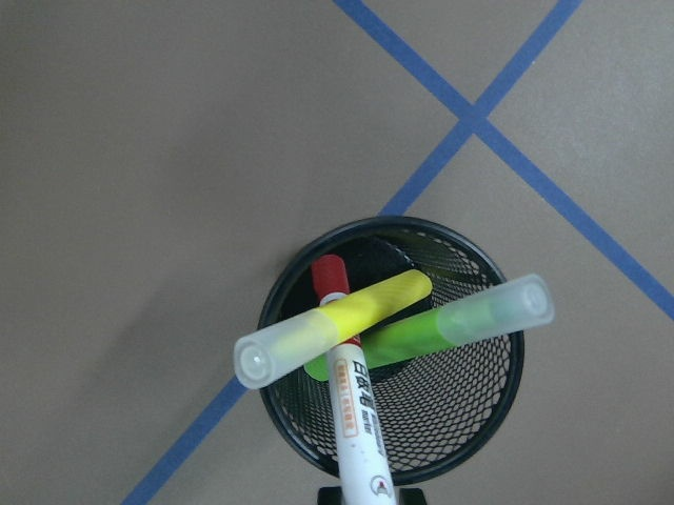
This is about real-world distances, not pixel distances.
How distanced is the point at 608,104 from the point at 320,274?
18.6 centimetres

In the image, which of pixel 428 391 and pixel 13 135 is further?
pixel 13 135

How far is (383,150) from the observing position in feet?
0.828

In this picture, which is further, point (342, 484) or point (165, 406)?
point (165, 406)

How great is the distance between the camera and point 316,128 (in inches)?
9.79

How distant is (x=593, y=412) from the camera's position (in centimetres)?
27.0

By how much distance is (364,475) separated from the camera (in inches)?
5.42

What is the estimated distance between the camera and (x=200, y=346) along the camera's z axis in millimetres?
248

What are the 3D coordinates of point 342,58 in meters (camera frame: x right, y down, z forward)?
(0.003, -0.100, 0.248)

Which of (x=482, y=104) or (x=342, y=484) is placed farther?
(x=482, y=104)

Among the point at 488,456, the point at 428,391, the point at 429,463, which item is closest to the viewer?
the point at 429,463

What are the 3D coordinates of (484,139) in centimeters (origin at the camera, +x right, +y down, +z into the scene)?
(7.8, -6.1, 25.7)

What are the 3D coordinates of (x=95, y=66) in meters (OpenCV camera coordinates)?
(-0.118, -0.092, 0.237)

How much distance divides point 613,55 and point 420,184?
0.415 feet

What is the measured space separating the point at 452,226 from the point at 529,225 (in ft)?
0.139

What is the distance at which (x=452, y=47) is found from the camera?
0.831 ft

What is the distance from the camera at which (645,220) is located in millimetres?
267

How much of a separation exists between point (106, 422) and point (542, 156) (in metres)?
0.264

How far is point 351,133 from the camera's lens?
25.0 cm

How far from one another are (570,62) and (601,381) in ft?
0.571

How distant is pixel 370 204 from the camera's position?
9.96 inches

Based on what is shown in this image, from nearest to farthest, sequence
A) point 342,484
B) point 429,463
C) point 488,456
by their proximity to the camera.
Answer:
point 342,484 → point 429,463 → point 488,456

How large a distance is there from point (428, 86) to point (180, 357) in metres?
0.188
